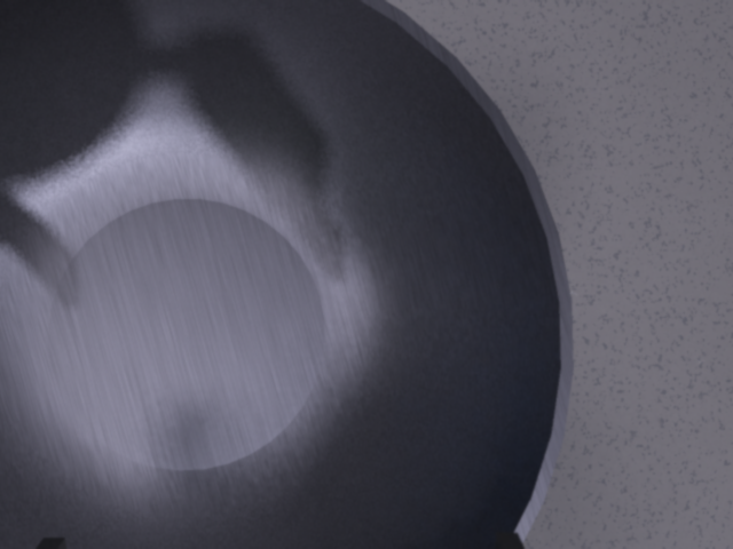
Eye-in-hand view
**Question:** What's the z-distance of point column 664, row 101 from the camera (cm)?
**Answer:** I'd say 21.5 centimeters.

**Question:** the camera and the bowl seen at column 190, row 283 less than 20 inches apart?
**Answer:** Yes

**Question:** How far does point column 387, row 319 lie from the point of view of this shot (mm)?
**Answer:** Somewhere near 191 millimeters.

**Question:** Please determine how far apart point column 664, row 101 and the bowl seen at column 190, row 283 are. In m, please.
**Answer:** It comes to 0.151 meters.

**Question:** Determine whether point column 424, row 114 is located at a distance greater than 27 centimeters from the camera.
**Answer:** No

